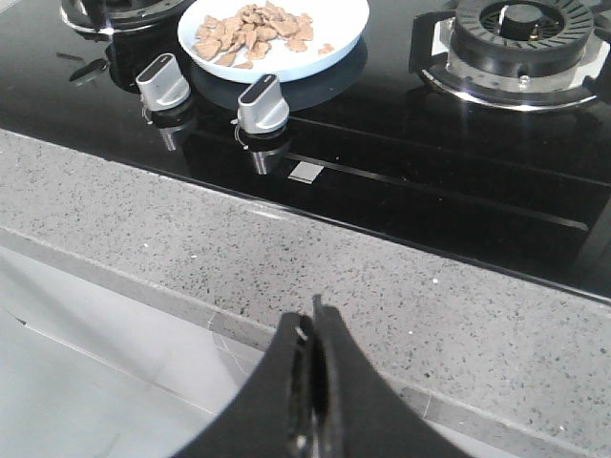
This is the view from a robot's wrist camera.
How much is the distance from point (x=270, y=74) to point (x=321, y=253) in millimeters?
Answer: 154 mm.
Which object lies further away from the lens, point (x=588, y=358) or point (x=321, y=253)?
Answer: Point (x=321, y=253).
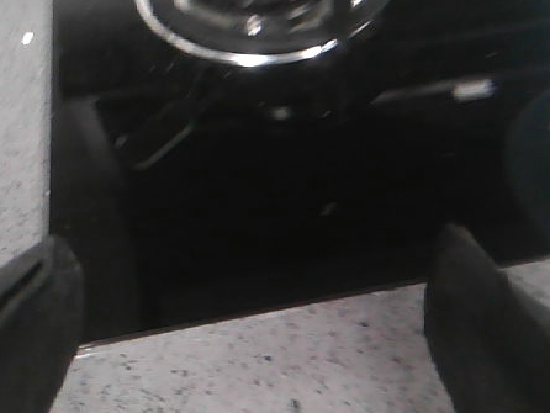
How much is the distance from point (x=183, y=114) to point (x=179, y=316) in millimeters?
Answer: 124 mm.
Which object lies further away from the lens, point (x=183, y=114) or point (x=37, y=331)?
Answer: Point (x=183, y=114).
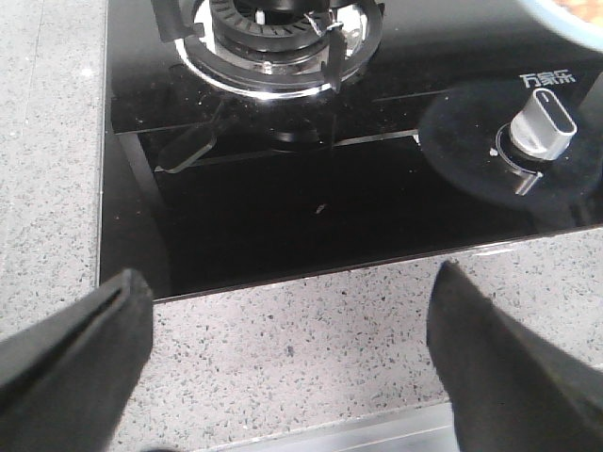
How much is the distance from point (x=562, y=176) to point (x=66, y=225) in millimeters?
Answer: 349 mm.
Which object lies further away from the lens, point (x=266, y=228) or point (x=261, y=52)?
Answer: Point (x=261, y=52).
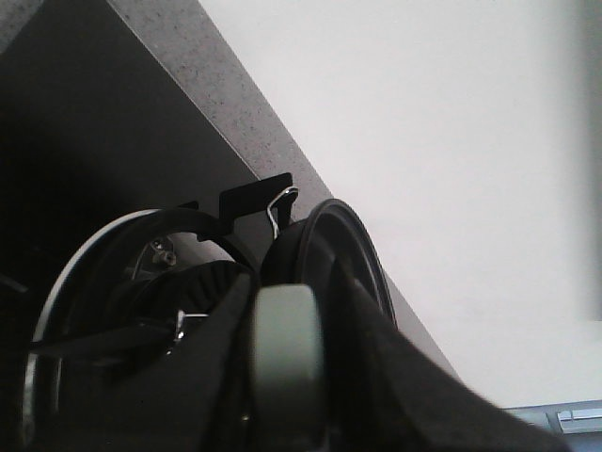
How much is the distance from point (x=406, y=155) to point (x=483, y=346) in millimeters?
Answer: 508 mm.
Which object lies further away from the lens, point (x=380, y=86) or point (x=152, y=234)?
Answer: Point (x=380, y=86).
